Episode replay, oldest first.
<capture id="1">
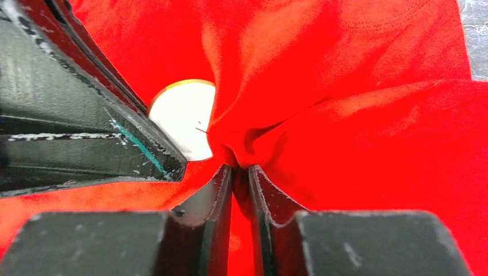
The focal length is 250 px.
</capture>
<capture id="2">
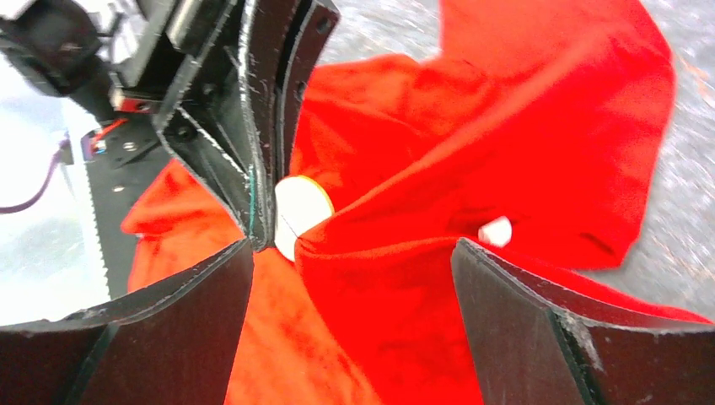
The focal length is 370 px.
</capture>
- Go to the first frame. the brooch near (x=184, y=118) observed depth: 114mm.
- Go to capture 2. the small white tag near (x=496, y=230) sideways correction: 97mm to the right.
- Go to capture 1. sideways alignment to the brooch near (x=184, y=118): 25mm to the left.
